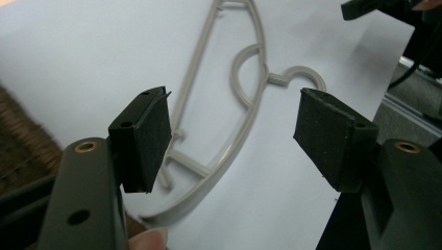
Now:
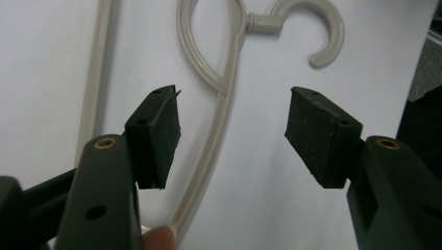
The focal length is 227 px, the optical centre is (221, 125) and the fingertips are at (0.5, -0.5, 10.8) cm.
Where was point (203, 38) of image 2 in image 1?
[243, 80]
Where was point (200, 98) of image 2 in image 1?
[237, 112]
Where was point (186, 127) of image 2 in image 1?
[221, 132]
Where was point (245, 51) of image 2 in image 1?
[265, 93]
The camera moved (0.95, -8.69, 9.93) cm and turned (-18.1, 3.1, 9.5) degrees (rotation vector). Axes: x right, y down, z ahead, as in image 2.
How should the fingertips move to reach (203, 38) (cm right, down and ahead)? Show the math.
In image 1: (243, 80)
Lens distortion: small
Corrected for the turn = (243, 80) rotated by (18.1, -3.1, -9.5) degrees = (217, -4)
Shift in y = -4 - 38 = -42 px
Pixels from centre = -4 - 125 = -129 px
Depth = (focal length * move down - pixels from centre * move ahead) / shift = (227 * (-8.69) - (-129) * 9.93) / (-42) = (-1972.63 - (-1280.97)) / (-42) = -691.66 / (-42) = 16.5 cm
Right of the camera = (x - centre x) * depth / focal length = (203 - 221) * 16.5 / 227 = -1.3 cm
Down from the camera = (y - centre y) * depth / focal length = (38 - 125) * 16.5 / 227 = -6.3 cm
Offset = (right, down, depth) - fingertips = (-1.3, -6.3, 16.5) - (0.5, -0.5, 10.8) = (-1.8, -5.8, 5.7) cm
Would the fingertips close on that exact spot? no
